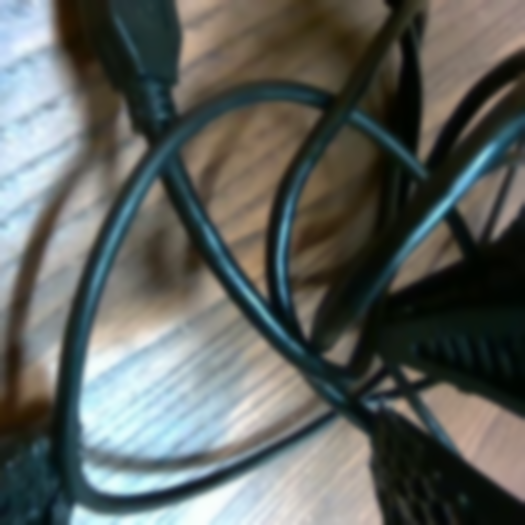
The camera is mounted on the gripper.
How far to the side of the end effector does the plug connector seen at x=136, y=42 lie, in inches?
0.6 to the left

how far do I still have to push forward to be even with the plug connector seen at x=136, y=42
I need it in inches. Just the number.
0.8

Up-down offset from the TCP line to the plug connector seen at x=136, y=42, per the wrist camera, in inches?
2.8 up

